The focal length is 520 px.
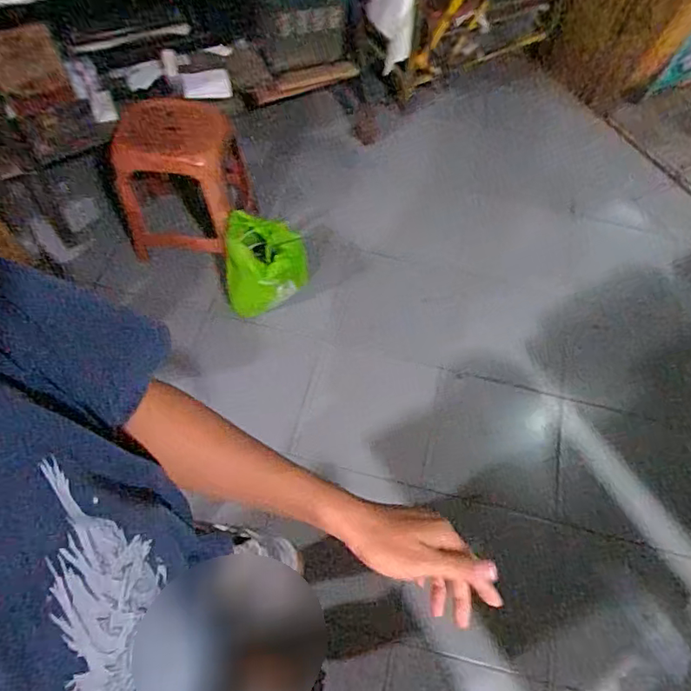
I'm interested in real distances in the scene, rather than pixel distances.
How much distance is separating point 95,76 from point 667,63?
2.35m

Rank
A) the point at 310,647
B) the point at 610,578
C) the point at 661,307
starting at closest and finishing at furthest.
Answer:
the point at 310,647 → the point at 610,578 → the point at 661,307

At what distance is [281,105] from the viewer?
2.04 meters

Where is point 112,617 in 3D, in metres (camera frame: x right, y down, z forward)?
(-0.123, 0.143, 0.276)

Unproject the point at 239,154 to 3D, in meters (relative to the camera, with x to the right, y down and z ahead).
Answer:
(-0.368, -0.664, 1.817)

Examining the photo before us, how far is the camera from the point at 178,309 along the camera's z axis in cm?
185.7

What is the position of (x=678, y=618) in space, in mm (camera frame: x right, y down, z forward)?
(873, 716, 1371)

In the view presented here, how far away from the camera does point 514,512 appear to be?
166.1cm

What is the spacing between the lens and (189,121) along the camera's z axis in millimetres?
1731

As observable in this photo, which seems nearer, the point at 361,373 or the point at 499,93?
the point at 361,373

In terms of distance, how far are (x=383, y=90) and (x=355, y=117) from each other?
15.7cm

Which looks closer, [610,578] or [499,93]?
[610,578]

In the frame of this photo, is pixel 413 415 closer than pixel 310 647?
No

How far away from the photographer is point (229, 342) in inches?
74.11

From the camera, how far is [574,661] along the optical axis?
1405 mm

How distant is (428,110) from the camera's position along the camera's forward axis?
7.644 ft

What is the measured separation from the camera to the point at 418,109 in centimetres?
231.9

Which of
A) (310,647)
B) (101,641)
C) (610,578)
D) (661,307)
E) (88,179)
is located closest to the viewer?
(101,641)

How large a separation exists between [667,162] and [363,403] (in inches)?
71.65

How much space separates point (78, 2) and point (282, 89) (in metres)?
0.75

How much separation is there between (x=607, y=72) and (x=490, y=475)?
1939 mm

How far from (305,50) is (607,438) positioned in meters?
1.68

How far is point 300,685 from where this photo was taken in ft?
4.20
